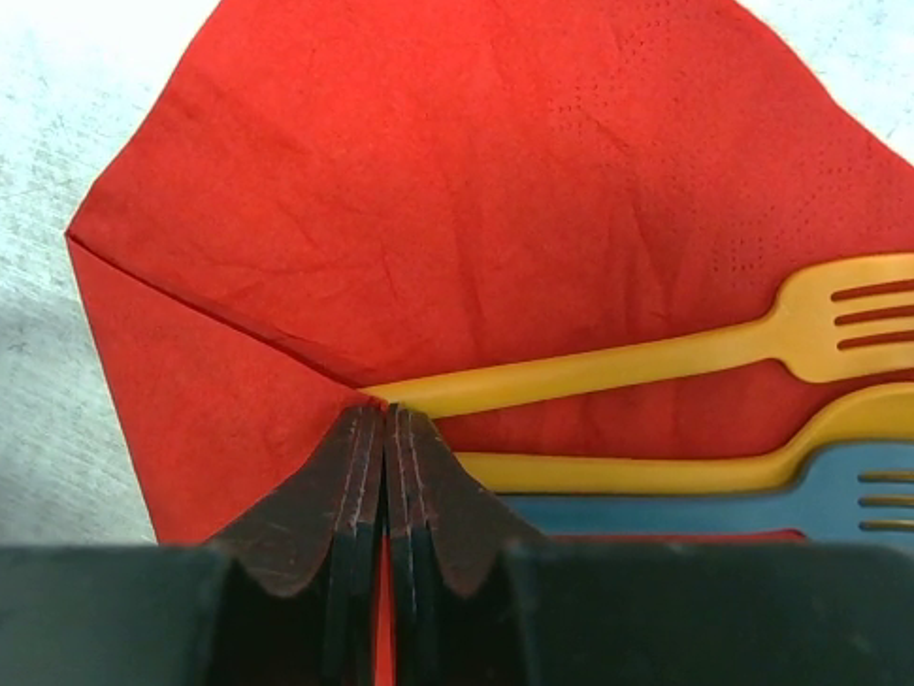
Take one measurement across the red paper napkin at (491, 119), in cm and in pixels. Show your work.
Physical size: about 14.3 cm
Opposite edges: (78, 273), (756, 21)
Apparent size = sqrt((756 - 78)^2 + (273 - 21)^2) = 723 px
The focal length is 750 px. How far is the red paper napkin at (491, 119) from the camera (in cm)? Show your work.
Depth = focal length * physical size / apparent size = 750 * 14.3 / 723 = 14.8 cm
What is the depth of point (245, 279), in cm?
15.6
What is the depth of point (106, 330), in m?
0.16
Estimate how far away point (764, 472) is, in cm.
14.4
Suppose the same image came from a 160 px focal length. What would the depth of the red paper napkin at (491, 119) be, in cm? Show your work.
Depth = focal length * physical size / apparent size = 160 * 14.3 / 723 = 3.2 cm
